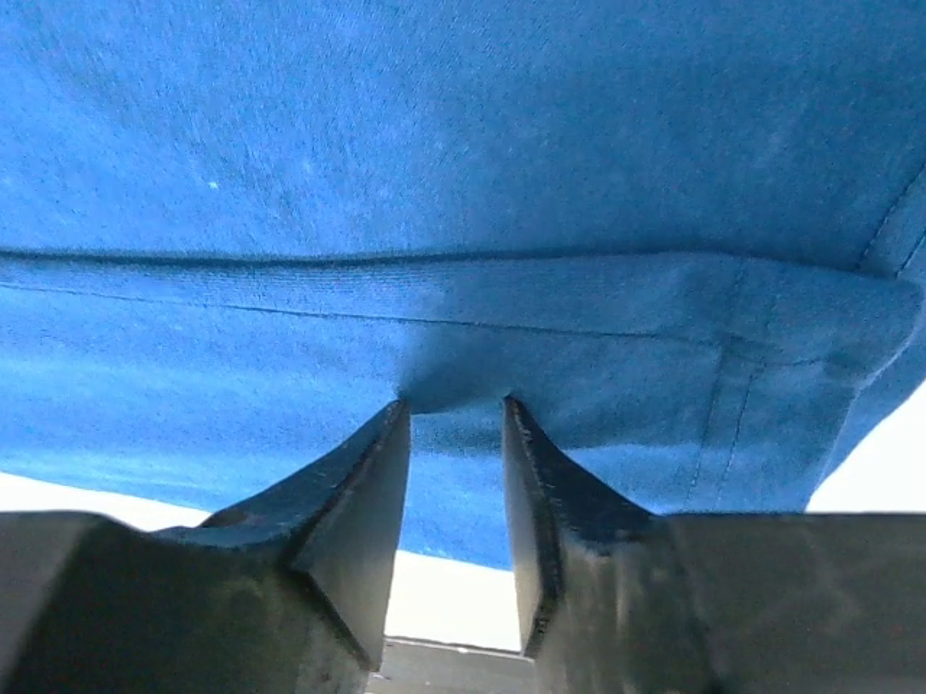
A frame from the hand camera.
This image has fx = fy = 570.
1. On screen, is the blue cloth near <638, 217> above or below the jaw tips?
above
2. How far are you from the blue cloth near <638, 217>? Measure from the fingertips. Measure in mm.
71
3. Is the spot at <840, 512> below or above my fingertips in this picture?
below
